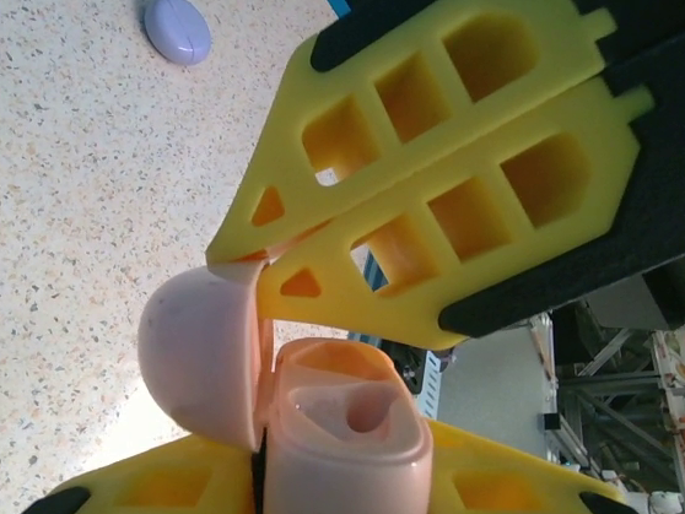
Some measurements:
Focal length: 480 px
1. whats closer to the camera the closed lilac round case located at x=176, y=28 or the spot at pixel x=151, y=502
the spot at pixel x=151, y=502
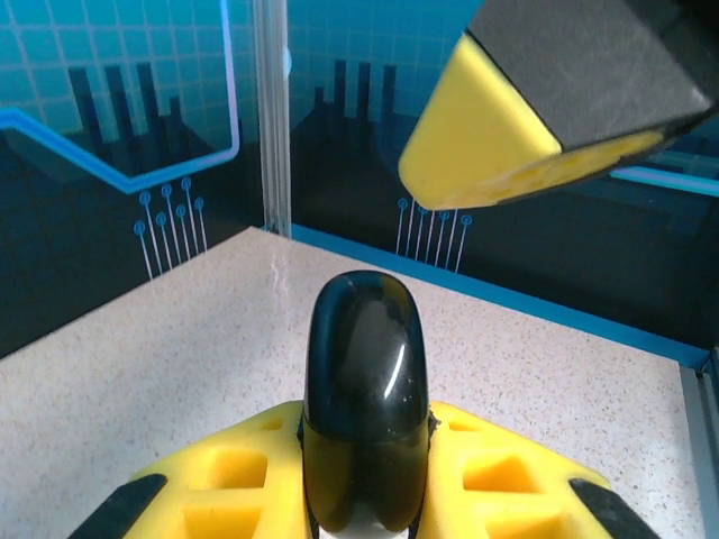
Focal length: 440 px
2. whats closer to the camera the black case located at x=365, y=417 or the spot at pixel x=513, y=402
the black case located at x=365, y=417
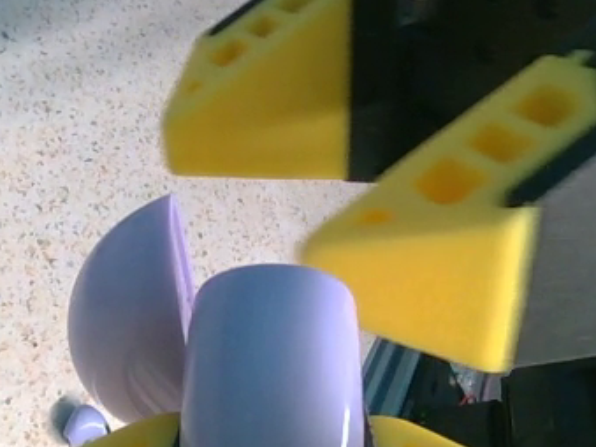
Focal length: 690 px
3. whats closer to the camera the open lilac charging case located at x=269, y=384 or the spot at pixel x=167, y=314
the open lilac charging case located at x=269, y=384
